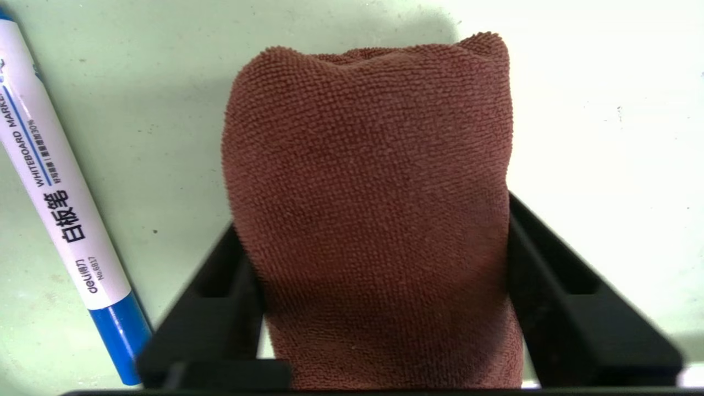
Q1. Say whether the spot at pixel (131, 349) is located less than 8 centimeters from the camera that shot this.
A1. nope

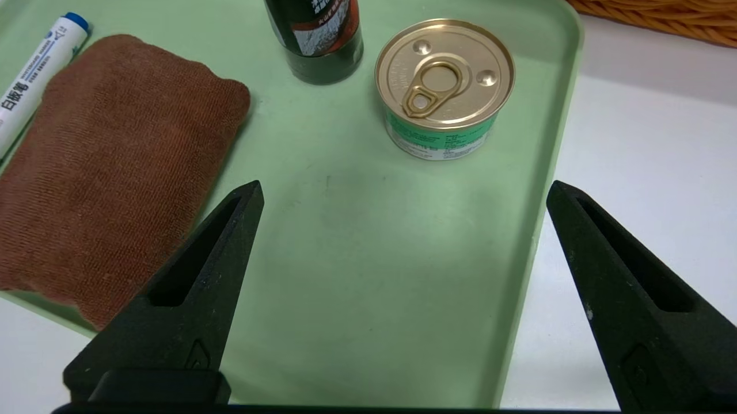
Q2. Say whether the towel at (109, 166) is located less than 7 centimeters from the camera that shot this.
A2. nope

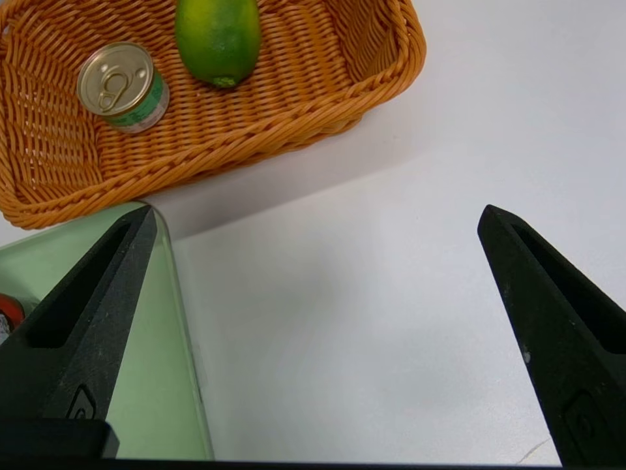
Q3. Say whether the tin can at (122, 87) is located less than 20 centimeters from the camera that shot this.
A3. nope

